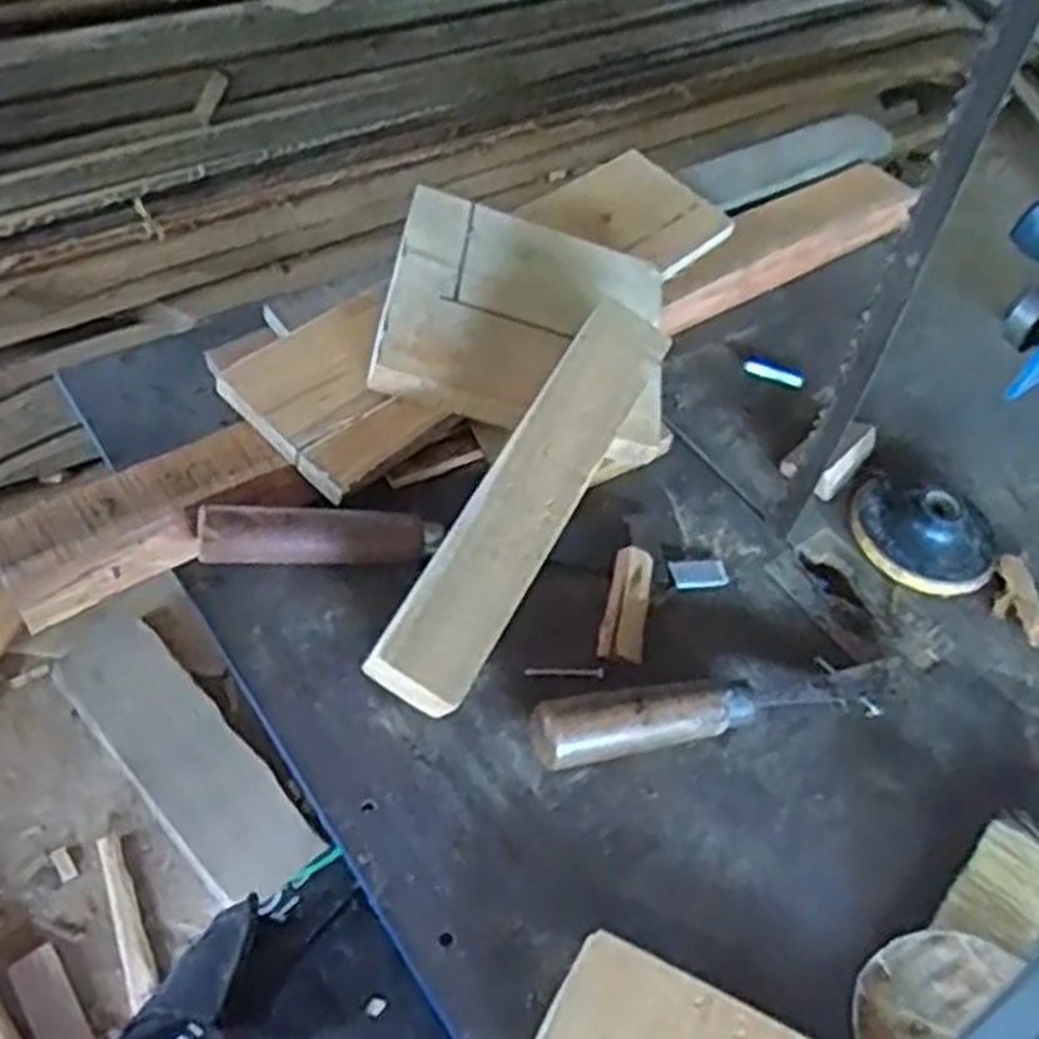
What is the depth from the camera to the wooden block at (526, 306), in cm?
59.0
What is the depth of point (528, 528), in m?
0.484
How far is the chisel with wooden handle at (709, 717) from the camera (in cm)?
49.9
